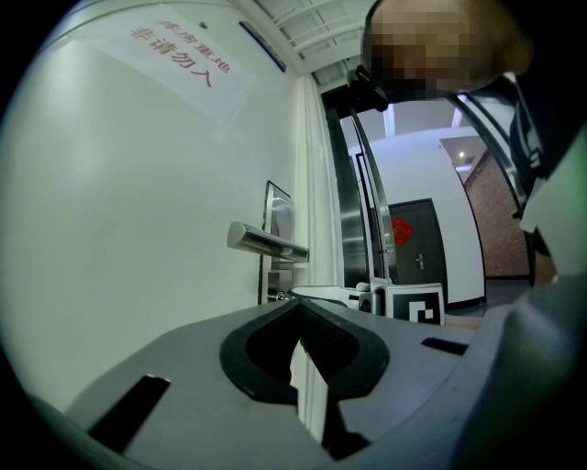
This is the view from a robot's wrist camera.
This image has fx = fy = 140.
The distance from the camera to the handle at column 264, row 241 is 12 centimetres.
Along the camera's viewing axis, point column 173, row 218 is 11 centimetres out.
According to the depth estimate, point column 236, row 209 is 18 centimetres from the camera.
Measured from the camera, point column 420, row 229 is 192 centimetres away.
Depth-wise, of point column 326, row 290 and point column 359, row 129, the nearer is point column 326, row 290.
